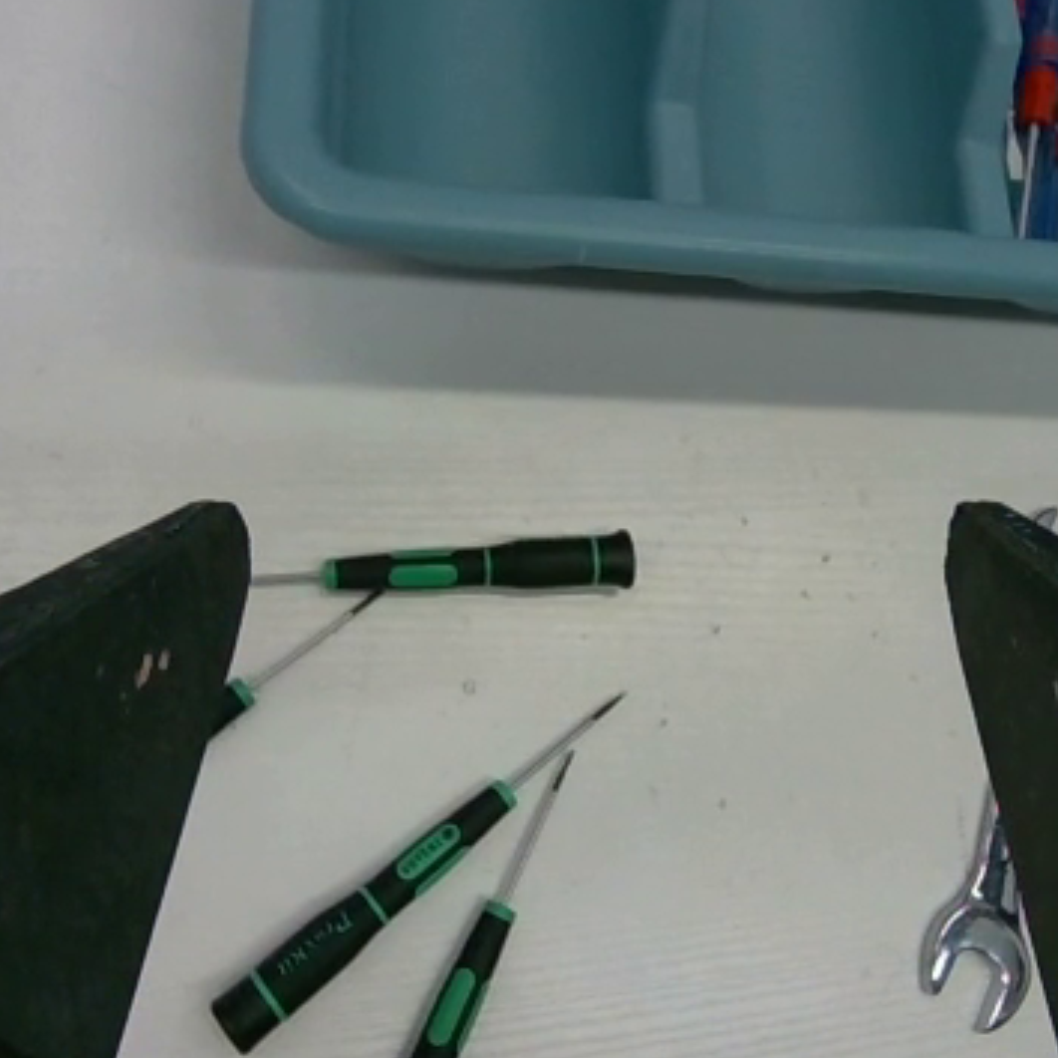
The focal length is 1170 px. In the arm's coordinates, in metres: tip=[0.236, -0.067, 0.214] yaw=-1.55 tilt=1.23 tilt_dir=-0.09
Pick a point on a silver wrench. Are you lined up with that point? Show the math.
Silver wrench: at (978, 922)
Where the gripper would land if lowered vertically: (396, 683)
Offset right in the picture ≈ 0.198 m
Offset up in the picture ≈ -0.075 m
Picture right, in the arm's axes = (cos(yaw), sin(yaw)) = (cos(-1.55), sin(-1.55)) = (0.021, -1.000)
Picture up, in the arm's axes = (-sin(yaw), cos(yaw)) = (1.000, 0.021)
Move = offset right × picture right + offset up × picture up = 0.198 × (0.021, -1.000) + (-0.075) × (1.000, 0.021) = (-0.071, -0.200) m
New position = tip + move = (0.236, -0.067) + (-0.071, -0.200) = (0.165, -0.267) m
Length of the move = √((-0.071)² + (-0.200)²) = 0.212 m
Lined up (within 0.02 m)? 0.212 ≥ 0.02, so no
